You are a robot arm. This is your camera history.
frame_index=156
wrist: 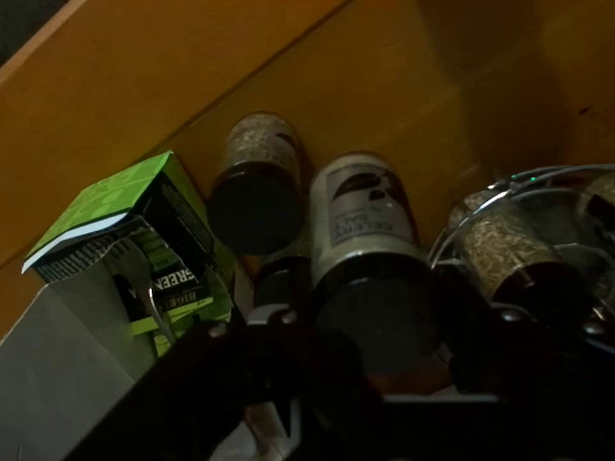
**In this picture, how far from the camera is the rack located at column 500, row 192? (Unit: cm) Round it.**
approx. 28 cm

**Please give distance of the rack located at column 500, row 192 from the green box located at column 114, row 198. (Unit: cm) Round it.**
approx. 22 cm

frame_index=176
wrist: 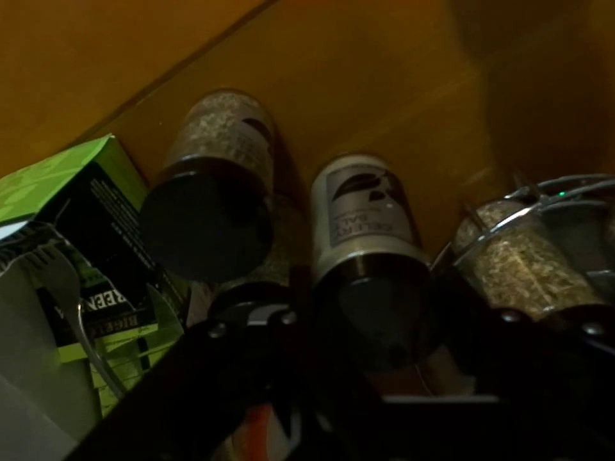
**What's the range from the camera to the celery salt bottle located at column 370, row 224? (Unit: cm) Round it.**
approx. 17 cm

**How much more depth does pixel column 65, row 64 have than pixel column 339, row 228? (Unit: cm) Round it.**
approx. 3 cm

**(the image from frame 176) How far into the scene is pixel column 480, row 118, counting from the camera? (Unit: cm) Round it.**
approx. 23 cm

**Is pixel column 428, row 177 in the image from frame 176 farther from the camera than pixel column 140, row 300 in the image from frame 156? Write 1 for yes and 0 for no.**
0

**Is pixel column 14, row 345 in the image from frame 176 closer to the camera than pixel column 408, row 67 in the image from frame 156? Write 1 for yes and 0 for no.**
1

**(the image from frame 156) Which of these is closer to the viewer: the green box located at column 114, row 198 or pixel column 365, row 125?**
the green box located at column 114, row 198

